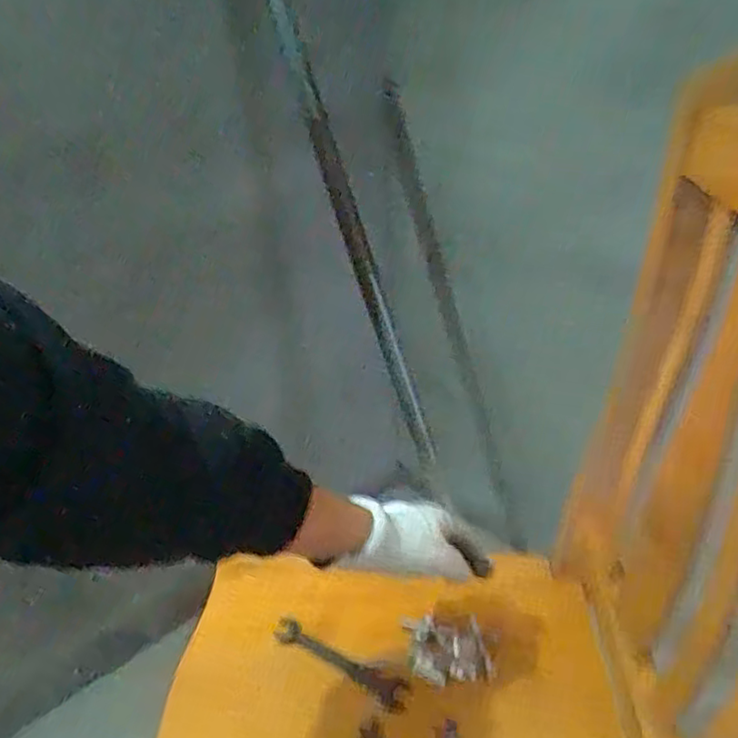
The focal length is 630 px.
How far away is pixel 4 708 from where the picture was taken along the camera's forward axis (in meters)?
0.939

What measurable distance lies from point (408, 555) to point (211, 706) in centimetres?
22.9

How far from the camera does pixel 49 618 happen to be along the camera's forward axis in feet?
3.256

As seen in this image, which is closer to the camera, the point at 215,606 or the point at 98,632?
the point at 215,606

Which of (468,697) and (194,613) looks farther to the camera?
(194,613)

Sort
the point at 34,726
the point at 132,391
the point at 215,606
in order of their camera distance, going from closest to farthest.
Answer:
the point at 132,391 < the point at 215,606 < the point at 34,726

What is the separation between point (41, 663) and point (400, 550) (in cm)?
78.5

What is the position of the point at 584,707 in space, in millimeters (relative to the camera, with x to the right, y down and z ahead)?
(179, 281, 527)

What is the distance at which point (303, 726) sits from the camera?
1.742 ft

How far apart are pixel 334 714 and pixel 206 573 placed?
0.532 meters

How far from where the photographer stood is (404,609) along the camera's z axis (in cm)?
63.0

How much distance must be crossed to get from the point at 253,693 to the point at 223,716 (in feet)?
0.101

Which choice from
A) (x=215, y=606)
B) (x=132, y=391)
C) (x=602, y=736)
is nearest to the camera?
(x=132, y=391)

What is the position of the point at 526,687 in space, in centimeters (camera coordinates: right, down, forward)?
(13.8, 27.8, 55.4)

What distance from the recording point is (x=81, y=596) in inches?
39.71

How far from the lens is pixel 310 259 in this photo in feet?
2.836

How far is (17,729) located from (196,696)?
586 millimetres

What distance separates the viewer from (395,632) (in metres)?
0.601

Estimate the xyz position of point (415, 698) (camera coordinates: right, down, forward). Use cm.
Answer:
(4.0, 28.5, 54.9)

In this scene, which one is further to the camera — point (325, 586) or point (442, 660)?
point (325, 586)

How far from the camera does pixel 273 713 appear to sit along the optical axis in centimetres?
53.9

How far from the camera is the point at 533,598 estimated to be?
2.056 feet

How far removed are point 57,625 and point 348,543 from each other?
752 mm
